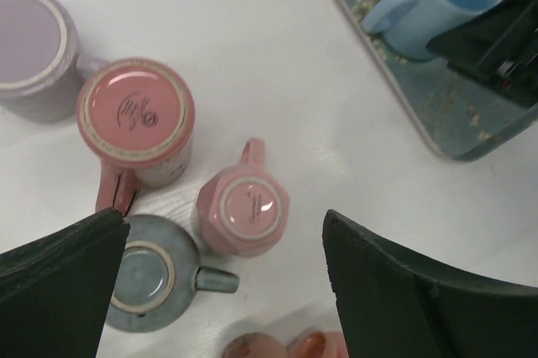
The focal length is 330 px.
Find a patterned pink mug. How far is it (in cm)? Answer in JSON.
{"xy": [136, 104], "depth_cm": 24.6}
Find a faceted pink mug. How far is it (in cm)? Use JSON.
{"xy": [243, 200], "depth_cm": 24.8}
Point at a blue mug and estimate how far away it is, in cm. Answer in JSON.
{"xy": [414, 14], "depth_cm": 36.0}
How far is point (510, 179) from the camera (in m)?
0.41
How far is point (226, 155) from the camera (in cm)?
36.5
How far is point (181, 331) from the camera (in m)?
0.33
